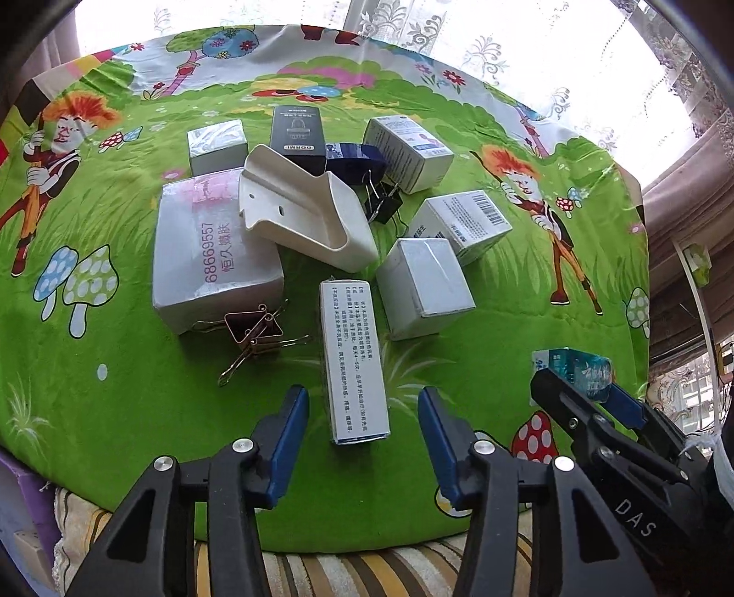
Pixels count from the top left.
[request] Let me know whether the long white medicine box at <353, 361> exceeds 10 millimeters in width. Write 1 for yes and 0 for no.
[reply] 1
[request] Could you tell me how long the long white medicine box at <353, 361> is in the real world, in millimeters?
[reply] 73 millimeters
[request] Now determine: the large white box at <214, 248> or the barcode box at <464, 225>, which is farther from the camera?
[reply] the barcode box
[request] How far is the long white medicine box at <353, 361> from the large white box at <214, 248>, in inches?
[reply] 3.3 inches
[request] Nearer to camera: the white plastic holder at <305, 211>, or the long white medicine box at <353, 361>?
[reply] the long white medicine box
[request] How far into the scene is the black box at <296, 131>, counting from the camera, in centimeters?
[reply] 16.5 centimeters
